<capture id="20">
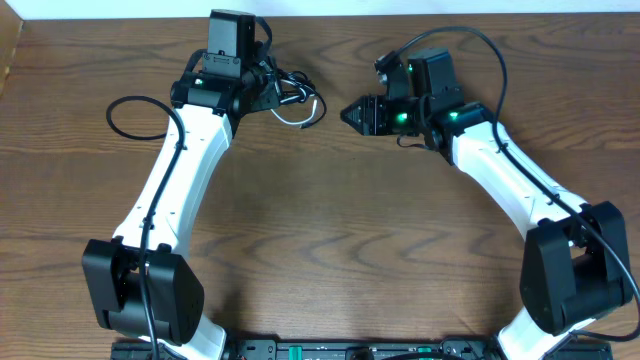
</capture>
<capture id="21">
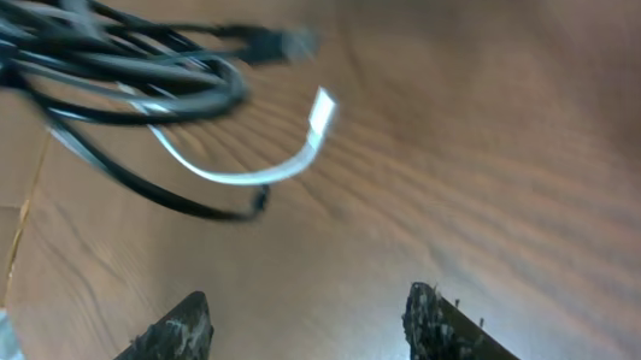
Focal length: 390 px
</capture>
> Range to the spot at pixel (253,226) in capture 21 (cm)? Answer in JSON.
{"result_cm": 33.3}
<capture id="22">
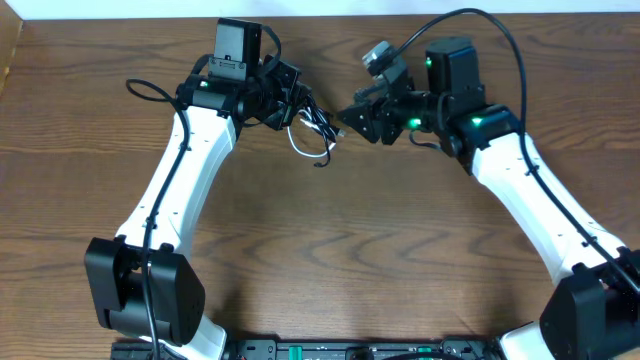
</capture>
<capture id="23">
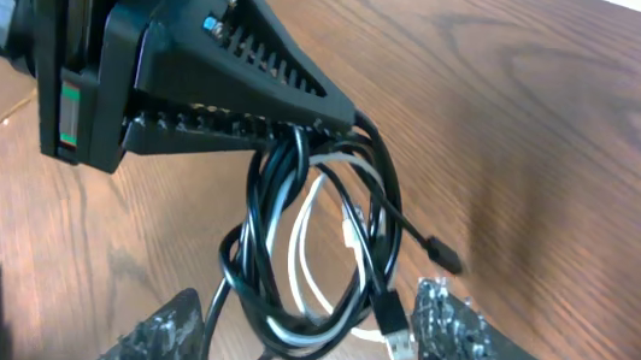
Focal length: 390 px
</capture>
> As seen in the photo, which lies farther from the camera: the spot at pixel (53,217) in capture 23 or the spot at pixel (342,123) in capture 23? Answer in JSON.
{"result": "spot at pixel (53,217) in capture 23"}
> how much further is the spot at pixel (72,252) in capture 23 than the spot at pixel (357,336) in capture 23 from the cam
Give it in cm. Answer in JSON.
{"result_cm": 15.7}
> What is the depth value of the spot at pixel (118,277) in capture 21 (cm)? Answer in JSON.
{"result_cm": 46.4}
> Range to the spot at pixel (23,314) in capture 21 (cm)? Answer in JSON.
{"result_cm": 65.1}
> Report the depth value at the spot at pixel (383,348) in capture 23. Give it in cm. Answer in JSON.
{"result_cm": 30.1}
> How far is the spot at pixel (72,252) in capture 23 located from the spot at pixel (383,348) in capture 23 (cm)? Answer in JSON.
{"result_cm": 39.8}
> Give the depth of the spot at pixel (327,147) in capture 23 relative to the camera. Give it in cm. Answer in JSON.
{"result_cm": 15.4}
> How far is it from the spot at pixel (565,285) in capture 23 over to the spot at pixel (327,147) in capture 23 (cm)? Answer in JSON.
{"result_cm": 23.2}
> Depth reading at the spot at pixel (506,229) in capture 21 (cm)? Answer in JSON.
{"result_cm": 21.4}
